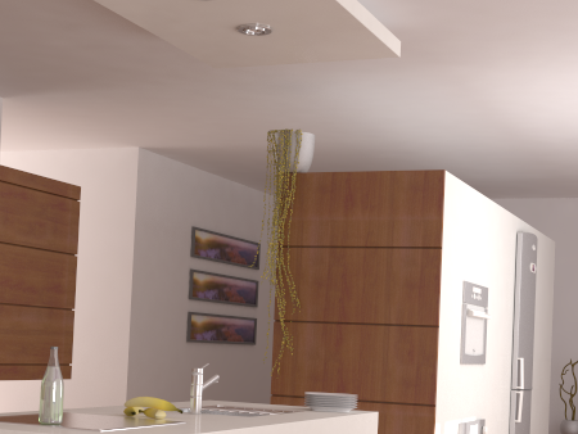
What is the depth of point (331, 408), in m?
4.86
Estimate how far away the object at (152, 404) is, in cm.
393.9
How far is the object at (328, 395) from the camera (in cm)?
487.4
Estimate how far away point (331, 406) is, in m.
4.86
